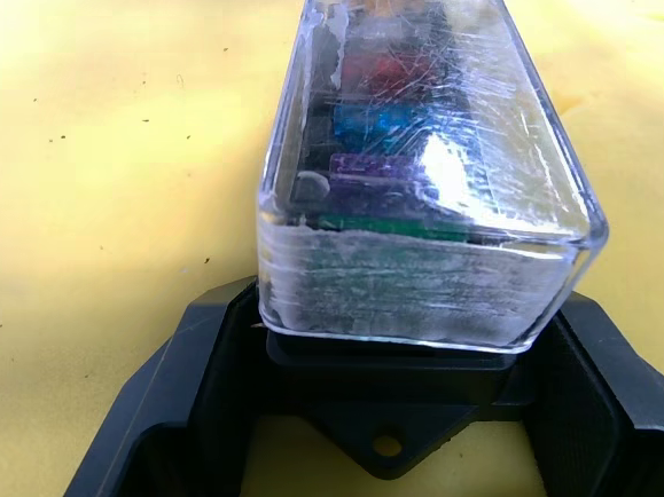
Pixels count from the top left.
How much distance separates the camera from point (204, 124), in centimeters? Answer in a sentence. Answer: Point (204, 124) appears at a camera distance of 14.2 cm.
Is point (469, 91) farther from the camera than point (278, 171)? Answer: Yep.
Which is further into the scene, point (279, 233) or point (428, 86)? Answer in a sentence. Answer: Measured from the camera, the farther of point (279, 233) and point (428, 86) is point (428, 86).
From point (279, 233), how far is the fuse box seen at (384, 373), in centimeters? Answer in a sentence. Answer: The distance from point (279, 233) to the fuse box seen at (384, 373) is 2.9 cm.
Roughly how far is point (469, 91) from point (428, 86) in the actual scene, in centimeters? Answer in a sentence. Answer: The actual distance between point (469, 91) and point (428, 86) is close to 0.8 cm.
Point (525, 95) from point (204, 124), distance, in centimeters? Answer in a sentence. Answer: distance from point (525, 95) to point (204, 124) is roughly 9.7 cm
